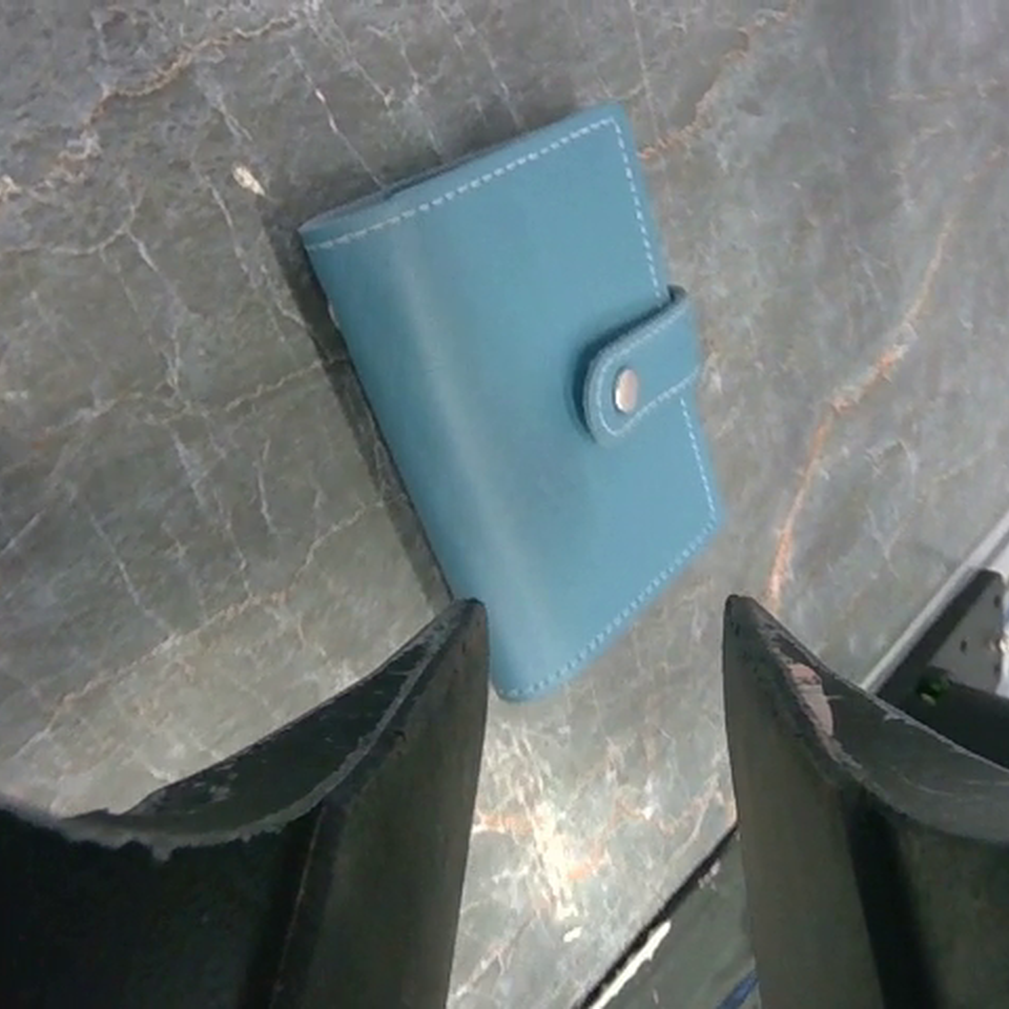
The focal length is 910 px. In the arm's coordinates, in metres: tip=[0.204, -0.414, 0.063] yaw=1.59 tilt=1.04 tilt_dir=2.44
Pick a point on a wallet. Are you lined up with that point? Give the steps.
Wallet: at (516, 324)
Where the gripper would land if lowered straight down: (421, 572)
Gap right in the image ≈ 0.013 m
Gap up in the image ≈ 0.048 m
Image right, in the arm's axes = (cos(yaw), sin(yaw)) = (cos(1.59), sin(1.59)) = (-0.019, 1.000)
Image up, in the arm's axes = (-sin(yaw), cos(yaw)) = (-1.000, -0.019)
Move = gap right × image right + gap up × image up = 0.013 × (-0.019, 1.000) + 0.048 × (-1.000, -0.019) = (-0.048, 0.012) m
Goal = tip + move = (0.204, -0.414) + (-0.048, 0.012) = (0.156, -0.402) m
Distance to move = √((-0.048)² + 0.012²) = 0.049 m
Lined up (within 0.02 m)? 0.049 ≥ 0.02, so no
